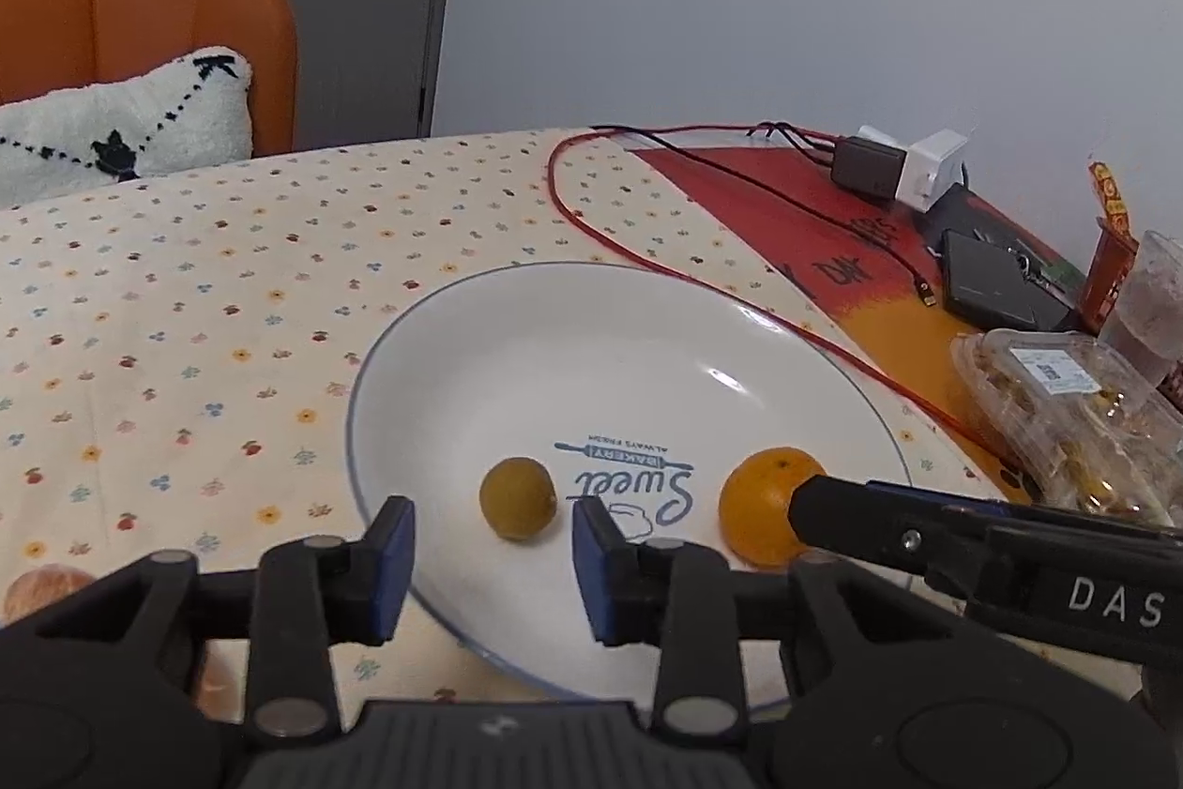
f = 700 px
Would the NumPy slice img[:, img.shape[1] // 2:] include the part of the white cushion seen at (55, 153)?
Answer: no
In a selfie-style mirrored version of this photo, is the white cushion seen at (55, 153) on the right side?
Answer: yes
